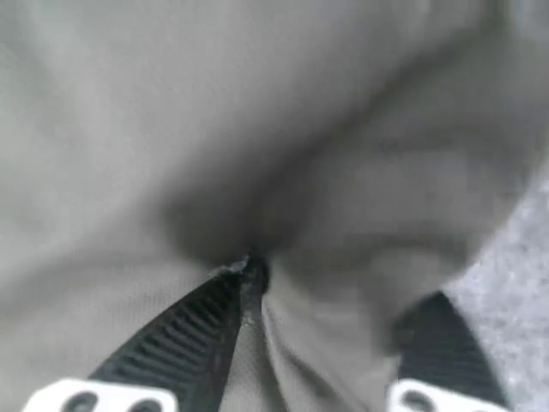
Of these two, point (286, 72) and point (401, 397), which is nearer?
point (401, 397)

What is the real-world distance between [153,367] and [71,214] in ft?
0.202

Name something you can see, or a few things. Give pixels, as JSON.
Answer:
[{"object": "olive cloth", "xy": [257, 128]}]

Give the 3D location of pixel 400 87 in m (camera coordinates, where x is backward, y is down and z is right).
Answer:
(-0.098, -0.030, 0.030)

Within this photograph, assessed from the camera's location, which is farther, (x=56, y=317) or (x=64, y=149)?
(x=56, y=317)

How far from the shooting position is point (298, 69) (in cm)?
9.8

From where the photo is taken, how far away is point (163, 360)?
3.41 inches

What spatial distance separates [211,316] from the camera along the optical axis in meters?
0.103

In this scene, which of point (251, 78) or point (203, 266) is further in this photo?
point (203, 266)

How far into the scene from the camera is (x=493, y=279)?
0.117 m

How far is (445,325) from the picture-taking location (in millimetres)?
99

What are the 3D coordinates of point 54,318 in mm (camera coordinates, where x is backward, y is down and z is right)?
(-135, 39, -80)

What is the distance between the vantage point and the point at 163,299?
5.23 inches

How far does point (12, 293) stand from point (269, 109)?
0.107 meters

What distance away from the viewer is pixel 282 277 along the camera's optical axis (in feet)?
0.405

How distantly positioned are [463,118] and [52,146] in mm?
115

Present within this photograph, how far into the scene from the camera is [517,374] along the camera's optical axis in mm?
131
